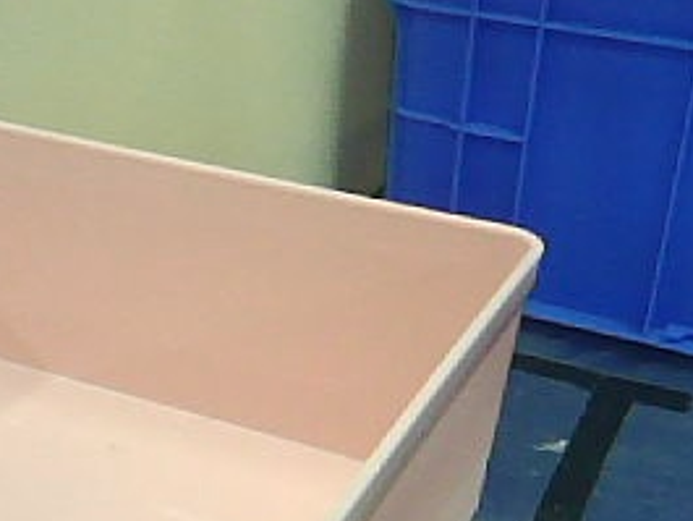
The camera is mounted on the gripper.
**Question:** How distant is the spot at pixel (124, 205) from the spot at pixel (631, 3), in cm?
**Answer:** 21.5 centimeters.

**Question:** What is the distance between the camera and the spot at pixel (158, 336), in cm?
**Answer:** 49.6 centimeters.

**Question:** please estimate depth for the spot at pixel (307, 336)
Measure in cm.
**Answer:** 47.1 centimeters.

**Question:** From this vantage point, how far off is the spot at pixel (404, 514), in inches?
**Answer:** 13.4 inches.

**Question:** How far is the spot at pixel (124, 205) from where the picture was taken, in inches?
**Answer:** 19.1 inches.

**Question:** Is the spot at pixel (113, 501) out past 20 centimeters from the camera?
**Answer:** Yes.

